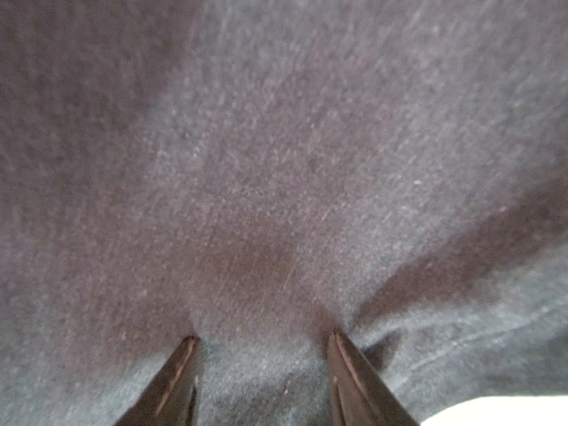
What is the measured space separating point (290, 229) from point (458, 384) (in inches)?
4.42

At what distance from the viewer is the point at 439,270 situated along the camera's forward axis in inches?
3.45

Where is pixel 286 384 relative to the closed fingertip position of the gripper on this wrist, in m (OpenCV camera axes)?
(0.004, 0.015, 0.002)

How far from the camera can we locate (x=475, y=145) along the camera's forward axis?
72mm

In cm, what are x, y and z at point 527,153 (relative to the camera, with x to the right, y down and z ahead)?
(7.2, -1.6, 7.3)

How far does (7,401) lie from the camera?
84 mm

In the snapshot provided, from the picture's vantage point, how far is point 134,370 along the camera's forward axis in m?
0.09

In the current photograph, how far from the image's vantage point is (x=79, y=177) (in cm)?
6.8

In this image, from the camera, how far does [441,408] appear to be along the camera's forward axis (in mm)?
120

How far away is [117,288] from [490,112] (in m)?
0.13

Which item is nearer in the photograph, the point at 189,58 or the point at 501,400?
the point at 189,58

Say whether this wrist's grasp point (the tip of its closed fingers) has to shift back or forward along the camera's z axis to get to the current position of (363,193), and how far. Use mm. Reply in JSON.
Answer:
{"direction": "back", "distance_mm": 18}

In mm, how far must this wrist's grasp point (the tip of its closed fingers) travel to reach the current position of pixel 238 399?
26

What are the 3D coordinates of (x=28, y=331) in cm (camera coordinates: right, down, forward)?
(-8.8, 3.8, 7.9)

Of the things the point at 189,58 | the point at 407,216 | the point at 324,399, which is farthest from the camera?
the point at 324,399

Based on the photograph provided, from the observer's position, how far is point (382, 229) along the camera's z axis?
8.2 cm

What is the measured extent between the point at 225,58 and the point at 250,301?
0.07 m

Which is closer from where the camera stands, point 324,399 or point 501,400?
point 324,399

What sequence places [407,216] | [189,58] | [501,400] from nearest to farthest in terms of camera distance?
[189,58], [407,216], [501,400]

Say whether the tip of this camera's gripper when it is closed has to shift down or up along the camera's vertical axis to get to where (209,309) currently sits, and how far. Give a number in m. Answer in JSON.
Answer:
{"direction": "up", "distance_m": 0.019}

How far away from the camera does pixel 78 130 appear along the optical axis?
0.06 metres

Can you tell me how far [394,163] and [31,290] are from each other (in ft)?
0.40

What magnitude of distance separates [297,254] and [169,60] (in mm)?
64

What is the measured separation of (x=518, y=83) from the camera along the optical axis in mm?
67

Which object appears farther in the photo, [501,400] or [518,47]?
[501,400]

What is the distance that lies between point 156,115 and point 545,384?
0.19 m

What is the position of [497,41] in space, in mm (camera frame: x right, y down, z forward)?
(55, -41, 63)
